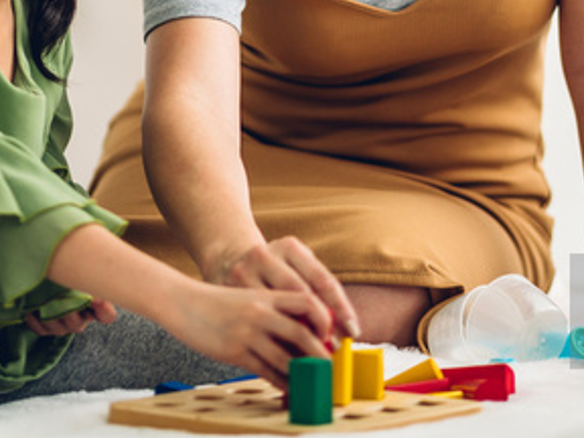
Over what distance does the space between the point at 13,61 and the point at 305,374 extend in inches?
15.8

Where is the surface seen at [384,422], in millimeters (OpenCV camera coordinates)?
(49, 108, 692)

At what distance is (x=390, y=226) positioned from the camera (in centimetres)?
106

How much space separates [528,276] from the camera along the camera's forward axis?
120cm

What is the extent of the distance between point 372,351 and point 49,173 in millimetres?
215

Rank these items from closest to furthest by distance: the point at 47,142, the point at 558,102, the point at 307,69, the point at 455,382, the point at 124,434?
the point at 124,434, the point at 455,382, the point at 47,142, the point at 307,69, the point at 558,102

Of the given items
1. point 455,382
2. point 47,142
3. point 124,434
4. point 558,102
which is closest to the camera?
point 124,434

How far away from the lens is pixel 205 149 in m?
0.89

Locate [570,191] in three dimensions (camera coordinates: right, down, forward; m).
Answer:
(0.42, -0.04, 1.96)

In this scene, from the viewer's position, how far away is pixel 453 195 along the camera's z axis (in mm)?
1186

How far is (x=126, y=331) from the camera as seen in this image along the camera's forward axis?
3.09 ft

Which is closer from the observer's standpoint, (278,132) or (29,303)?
(29,303)

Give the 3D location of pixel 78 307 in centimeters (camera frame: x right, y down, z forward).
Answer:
(-13, 5, 78)

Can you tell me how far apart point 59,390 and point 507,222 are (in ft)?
1.55

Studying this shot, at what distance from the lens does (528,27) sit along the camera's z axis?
115cm

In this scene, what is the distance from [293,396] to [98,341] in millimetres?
292

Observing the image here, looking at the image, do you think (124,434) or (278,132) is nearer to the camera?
(124,434)

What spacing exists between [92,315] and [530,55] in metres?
0.55

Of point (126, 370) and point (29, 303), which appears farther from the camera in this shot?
point (126, 370)

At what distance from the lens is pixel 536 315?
40.3 inches

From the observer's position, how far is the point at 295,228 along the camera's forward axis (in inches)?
42.3

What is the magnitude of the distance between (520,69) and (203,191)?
46 centimetres

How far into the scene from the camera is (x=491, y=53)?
3.85 feet
